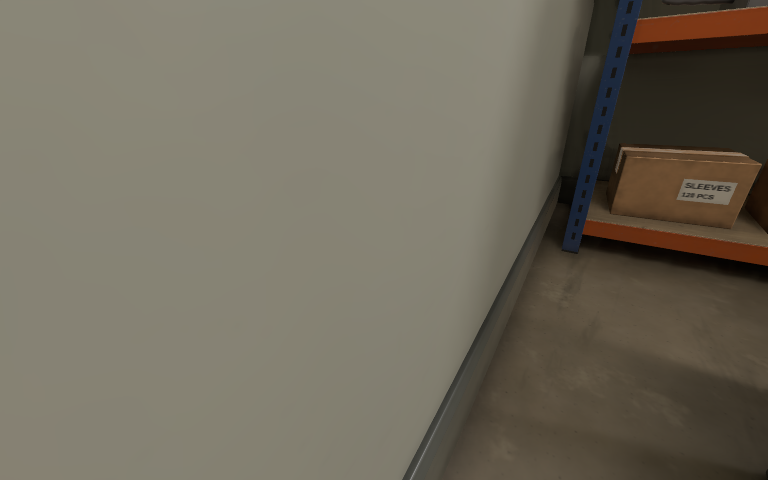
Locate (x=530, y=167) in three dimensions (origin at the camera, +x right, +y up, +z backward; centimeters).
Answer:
(25.5, 12.6, -56.5)

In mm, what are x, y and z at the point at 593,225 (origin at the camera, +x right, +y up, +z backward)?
(528, 37, -818)

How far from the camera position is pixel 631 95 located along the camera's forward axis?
1010 mm

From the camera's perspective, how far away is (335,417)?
0.17 metres

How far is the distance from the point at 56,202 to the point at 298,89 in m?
0.07

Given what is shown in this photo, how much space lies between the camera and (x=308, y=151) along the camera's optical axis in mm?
114

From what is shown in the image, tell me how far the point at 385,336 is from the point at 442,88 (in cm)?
15.5

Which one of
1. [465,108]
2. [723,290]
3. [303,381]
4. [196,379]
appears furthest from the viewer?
[723,290]

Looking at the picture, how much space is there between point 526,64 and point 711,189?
675 millimetres

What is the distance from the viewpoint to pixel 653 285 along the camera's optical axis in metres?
0.72

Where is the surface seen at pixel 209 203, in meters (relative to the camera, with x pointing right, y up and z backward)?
(-0.047, 0.010, -0.087)

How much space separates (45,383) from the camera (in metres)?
0.07

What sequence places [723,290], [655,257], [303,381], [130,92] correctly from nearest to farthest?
[130,92]
[303,381]
[723,290]
[655,257]

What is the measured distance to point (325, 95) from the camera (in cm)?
11.5

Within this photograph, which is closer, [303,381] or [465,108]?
[303,381]

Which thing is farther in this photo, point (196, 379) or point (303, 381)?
point (303, 381)

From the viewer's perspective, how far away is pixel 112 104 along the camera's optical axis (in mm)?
66

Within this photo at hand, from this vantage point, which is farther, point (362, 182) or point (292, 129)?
point (362, 182)

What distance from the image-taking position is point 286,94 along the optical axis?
101 millimetres

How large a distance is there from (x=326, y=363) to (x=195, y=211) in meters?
0.10

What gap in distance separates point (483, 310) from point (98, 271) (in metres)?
0.45

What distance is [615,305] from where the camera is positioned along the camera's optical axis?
0.67 m

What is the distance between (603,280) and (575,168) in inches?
22.59
